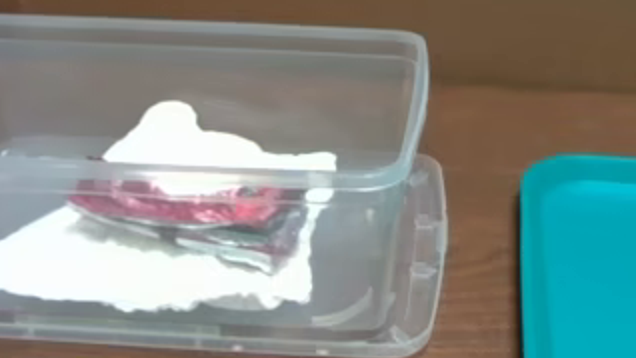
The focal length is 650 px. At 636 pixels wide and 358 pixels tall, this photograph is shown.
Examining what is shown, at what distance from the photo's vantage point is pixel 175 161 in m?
0.43

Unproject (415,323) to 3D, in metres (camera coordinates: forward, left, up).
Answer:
(0.331, -0.050, -0.074)

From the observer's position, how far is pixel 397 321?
334 mm

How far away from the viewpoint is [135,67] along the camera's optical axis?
0.47 m

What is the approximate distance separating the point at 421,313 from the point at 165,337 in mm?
129

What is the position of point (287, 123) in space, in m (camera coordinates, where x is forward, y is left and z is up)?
(0.462, 0.019, 0.039)

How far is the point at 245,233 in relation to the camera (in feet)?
1.02

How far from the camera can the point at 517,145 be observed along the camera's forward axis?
19.68 inches

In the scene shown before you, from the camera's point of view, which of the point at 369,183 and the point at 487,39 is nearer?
the point at 369,183

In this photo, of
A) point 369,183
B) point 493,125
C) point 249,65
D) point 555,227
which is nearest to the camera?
point 369,183

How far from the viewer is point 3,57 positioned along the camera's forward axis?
485 mm

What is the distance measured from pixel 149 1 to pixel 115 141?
22.1 cm

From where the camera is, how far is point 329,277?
1.051 feet

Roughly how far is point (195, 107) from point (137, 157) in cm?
5.6

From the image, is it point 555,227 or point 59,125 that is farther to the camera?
point 59,125

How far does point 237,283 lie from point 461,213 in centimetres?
16.0

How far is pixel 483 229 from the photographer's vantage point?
0.41 meters

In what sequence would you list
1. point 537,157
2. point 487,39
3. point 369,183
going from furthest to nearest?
point 487,39 > point 537,157 > point 369,183

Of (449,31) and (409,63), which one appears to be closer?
(409,63)

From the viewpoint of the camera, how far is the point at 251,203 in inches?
11.44

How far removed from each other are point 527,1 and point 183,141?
1.049 feet

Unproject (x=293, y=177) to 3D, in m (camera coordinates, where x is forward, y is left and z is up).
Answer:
(0.274, 0.009, 0.001)
